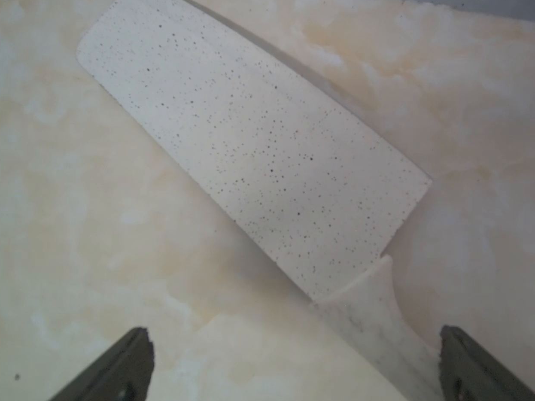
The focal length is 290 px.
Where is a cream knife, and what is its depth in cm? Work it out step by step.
Pixel: (248, 135)
Edge pixels: (247, 233), (362, 123)
Apparent size = √((362 − 247)² + (233 − 123)²) = 159 px
Real size ≈ 7.1 cm
Depth = focal length × real size ÷ apparent size = 290 × 7.1 ÷ 159 = 12.9 cm
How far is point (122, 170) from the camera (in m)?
0.149
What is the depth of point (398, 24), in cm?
14.4
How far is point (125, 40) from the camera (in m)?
0.163
